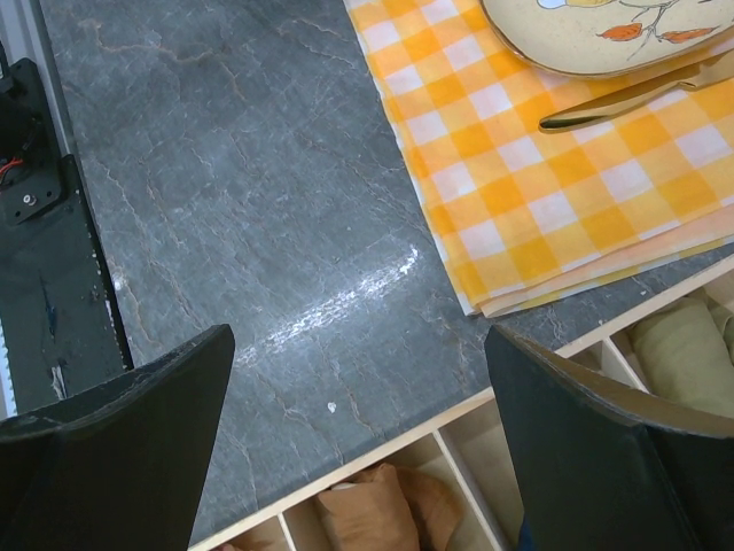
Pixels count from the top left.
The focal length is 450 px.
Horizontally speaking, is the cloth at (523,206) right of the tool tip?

yep

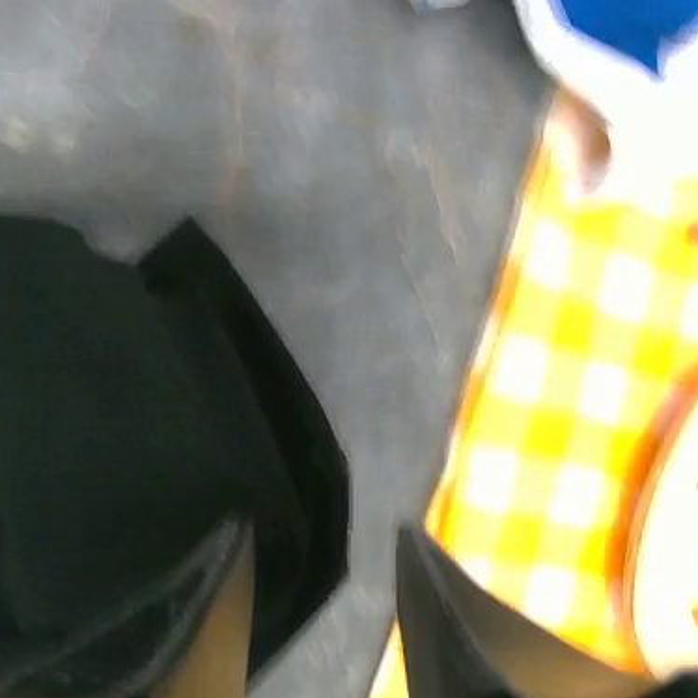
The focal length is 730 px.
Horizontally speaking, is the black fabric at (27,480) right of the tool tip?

nope

